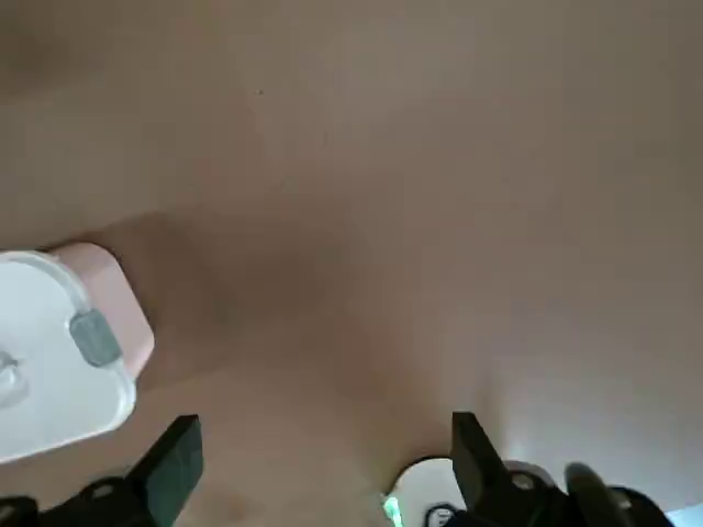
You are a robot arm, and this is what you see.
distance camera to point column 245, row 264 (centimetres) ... 61
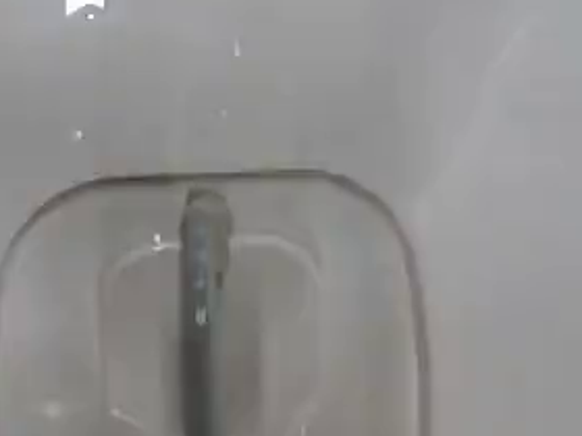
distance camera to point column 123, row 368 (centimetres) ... 17
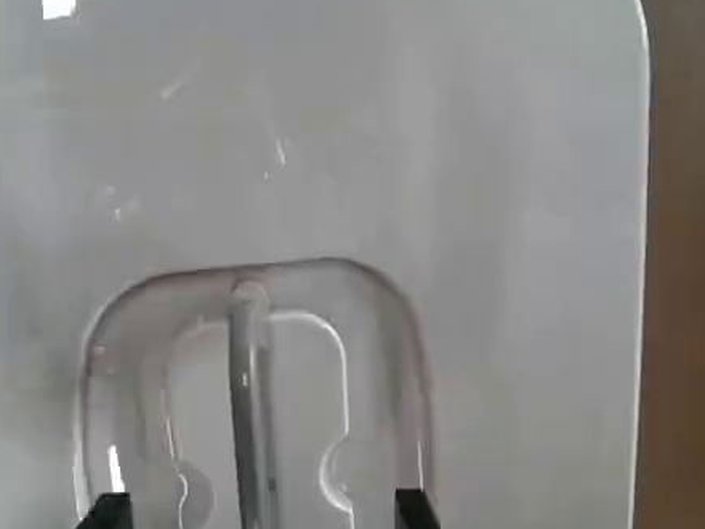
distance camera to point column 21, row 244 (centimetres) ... 14
